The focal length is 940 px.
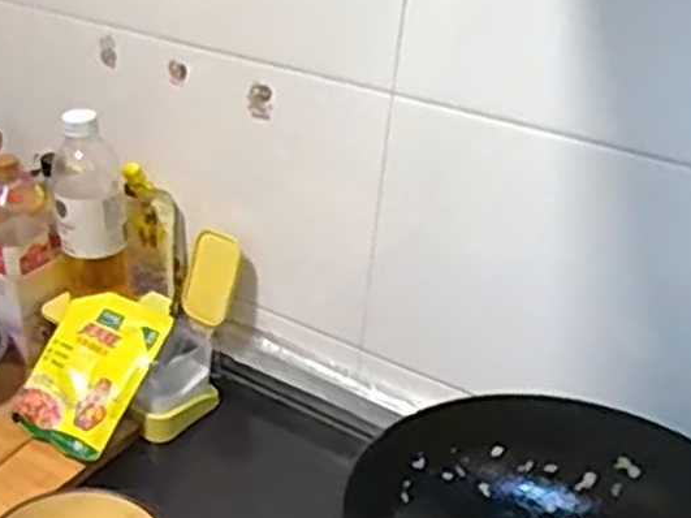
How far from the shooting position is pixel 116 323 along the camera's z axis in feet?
3.36

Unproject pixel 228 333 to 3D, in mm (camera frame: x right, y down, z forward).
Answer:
(-142, 90, 1129)

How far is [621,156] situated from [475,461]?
31.0 cm

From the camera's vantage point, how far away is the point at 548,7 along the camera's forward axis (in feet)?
2.82

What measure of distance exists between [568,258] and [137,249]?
49.0 centimetres

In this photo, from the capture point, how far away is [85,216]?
101.7 cm

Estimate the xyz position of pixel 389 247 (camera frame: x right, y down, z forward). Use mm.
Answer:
(42, -9, 1000)

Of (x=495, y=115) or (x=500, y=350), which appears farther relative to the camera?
(x=500, y=350)

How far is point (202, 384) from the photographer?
3.469 feet

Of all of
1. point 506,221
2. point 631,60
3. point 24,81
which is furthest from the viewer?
point 24,81

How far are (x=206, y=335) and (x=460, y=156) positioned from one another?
0.34 m

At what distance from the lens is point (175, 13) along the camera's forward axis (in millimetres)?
1521

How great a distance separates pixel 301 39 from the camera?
1675mm

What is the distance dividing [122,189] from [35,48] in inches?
11.26

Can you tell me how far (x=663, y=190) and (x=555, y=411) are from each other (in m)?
0.24

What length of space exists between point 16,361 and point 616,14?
699 millimetres

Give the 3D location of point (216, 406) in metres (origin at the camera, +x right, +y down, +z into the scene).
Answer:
(-0.149, 0.171, 1.071)

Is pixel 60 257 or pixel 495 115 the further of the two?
pixel 60 257

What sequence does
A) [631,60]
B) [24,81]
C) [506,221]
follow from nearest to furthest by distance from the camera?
[631,60] < [506,221] < [24,81]

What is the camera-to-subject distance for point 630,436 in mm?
788

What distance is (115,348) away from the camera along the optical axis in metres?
1.02

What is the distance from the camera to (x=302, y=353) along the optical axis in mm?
1095
